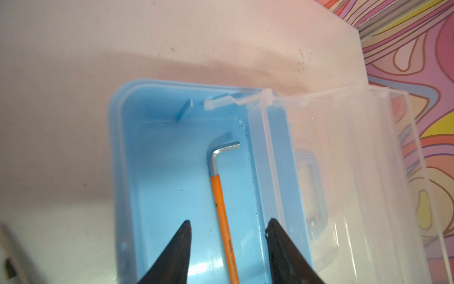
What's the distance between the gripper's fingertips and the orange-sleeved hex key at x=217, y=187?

9.8 centimeters.

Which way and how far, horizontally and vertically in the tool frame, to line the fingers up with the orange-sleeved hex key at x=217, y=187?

Left 1.1 centimeters / down 4.6 centimeters.

